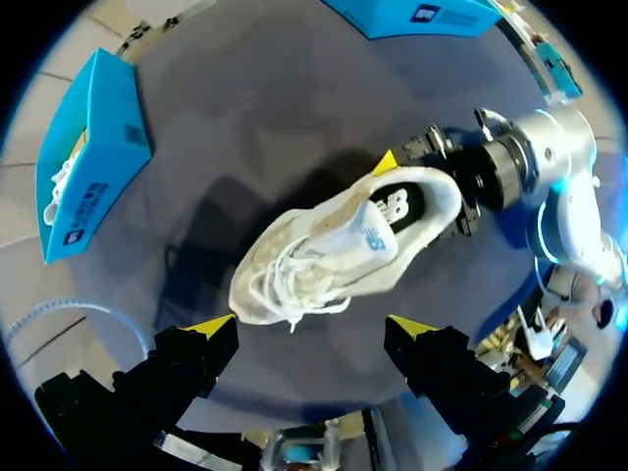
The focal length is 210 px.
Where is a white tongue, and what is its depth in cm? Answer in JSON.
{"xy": [354, 249], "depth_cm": 18.4}
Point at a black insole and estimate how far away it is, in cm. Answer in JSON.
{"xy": [399, 201], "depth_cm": 22.5}
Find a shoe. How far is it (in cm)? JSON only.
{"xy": [332, 252], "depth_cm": 19.1}
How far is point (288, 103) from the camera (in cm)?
23.9
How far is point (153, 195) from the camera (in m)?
0.259
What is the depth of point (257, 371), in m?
0.316
